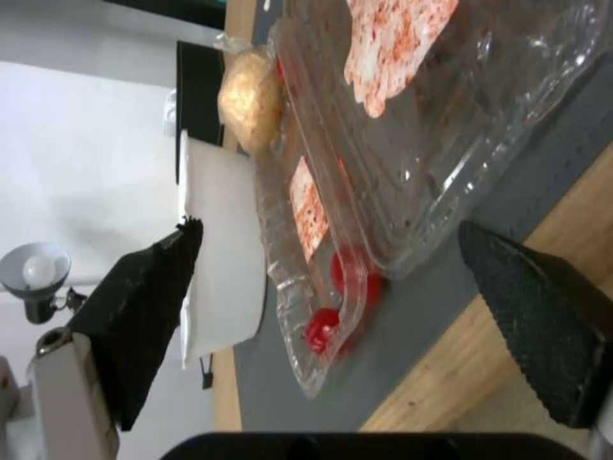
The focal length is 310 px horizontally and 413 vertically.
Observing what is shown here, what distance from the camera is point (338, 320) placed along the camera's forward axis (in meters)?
0.187

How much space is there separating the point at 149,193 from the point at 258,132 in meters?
0.652

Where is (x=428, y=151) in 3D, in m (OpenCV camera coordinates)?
(0.056, -0.026, 0.144)

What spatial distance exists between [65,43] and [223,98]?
607 millimetres

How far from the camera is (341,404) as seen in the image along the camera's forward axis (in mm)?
228

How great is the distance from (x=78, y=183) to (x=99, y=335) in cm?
89.1

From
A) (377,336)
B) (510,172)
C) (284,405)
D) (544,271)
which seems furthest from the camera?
(284,405)

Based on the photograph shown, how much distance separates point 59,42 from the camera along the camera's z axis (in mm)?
674

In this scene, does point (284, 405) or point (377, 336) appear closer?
point (377, 336)

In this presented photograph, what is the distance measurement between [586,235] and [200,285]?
0.301m

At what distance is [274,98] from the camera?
0.319m

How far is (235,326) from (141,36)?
696 millimetres

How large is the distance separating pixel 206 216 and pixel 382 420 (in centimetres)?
22.5

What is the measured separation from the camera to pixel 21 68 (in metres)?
0.612

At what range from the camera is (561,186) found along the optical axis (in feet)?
0.330

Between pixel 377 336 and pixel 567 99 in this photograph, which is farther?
pixel 377 336

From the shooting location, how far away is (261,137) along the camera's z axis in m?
0.326

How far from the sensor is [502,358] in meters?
0.119

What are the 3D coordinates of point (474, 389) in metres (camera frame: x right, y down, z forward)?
(0.071, 0.052, 0.132)

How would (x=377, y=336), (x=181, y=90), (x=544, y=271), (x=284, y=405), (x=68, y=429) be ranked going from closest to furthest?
1. (x=68, y=429)
2. (x=544, y=271)
3. (x=377, y=336)
4. (x=284, y=405)
5. (x=181, y=90)

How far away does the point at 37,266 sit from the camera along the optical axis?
70.5cm

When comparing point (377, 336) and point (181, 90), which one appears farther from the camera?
point (181, 90)

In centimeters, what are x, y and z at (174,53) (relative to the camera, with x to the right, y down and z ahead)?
(-34.3, -33.2, 79.3)
